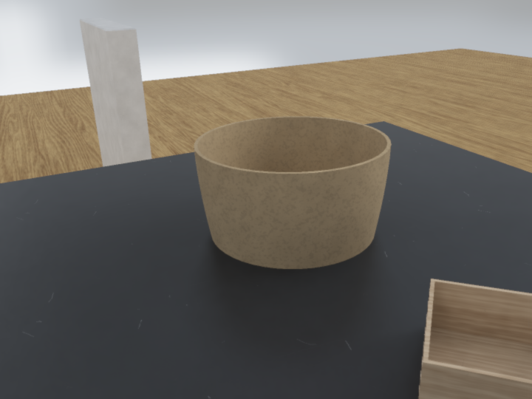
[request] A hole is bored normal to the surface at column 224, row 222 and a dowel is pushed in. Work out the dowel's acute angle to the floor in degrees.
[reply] 7
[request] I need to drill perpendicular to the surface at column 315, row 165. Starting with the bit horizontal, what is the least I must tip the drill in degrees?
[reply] 7
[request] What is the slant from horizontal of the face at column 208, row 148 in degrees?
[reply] 87
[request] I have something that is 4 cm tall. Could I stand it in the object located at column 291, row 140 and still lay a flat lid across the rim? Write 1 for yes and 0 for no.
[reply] 1
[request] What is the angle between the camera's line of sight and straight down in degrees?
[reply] 67
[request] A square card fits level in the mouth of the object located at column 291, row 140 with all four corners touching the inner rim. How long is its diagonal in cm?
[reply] 14
